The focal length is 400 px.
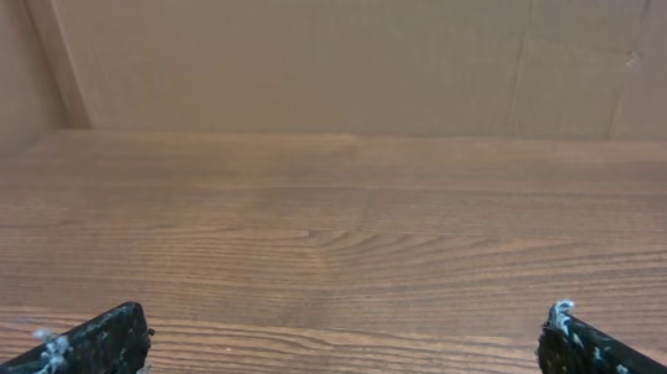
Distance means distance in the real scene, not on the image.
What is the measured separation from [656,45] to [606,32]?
0.225 ft

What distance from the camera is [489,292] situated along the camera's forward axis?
325 mm

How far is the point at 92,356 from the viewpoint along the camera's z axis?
7.7 centimetres

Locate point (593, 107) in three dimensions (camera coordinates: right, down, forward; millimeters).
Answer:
(372, -115, 558)

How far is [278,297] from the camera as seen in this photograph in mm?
334

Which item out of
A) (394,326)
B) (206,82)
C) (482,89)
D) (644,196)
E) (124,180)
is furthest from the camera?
(206,82)

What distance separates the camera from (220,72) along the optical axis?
24.09 inches

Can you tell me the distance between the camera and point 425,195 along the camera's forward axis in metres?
0.461

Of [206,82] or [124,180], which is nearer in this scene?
[124,180]

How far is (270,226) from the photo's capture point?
0.422m

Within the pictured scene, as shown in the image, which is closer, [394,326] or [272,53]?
[394,326]

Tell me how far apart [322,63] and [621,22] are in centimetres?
39.9

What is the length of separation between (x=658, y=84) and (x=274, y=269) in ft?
1.871

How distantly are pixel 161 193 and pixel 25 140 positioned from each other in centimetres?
32.9

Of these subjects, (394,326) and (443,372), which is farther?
(394,326)

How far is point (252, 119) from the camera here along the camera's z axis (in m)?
0.642

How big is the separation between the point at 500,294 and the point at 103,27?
641 mm

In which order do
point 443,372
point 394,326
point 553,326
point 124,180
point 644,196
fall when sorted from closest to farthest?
1. point 553,326
2. point 443,372
3. point 394,326
4. point 644,196
5. point 124,180

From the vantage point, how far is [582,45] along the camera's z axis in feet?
1.710

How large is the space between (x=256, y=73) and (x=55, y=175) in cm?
30.5

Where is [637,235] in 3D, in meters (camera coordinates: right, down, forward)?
(0.297, 0.048, 0.378)

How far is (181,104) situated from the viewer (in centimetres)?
64.6

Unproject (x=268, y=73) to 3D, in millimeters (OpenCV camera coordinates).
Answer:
(-96, -168, 602)
